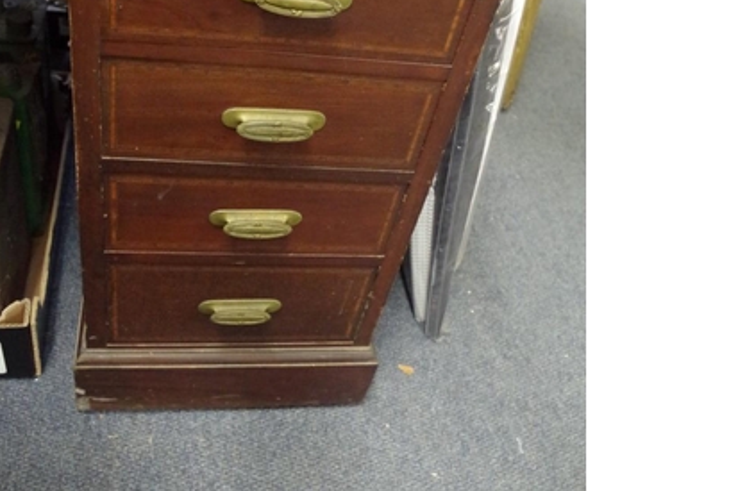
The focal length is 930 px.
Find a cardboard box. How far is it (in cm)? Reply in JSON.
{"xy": [34, 299], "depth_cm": 120.1}
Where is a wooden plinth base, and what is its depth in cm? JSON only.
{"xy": [218, 377], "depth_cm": 119.4}
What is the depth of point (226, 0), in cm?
87.9
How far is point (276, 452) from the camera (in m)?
1.20
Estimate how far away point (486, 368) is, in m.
1.36
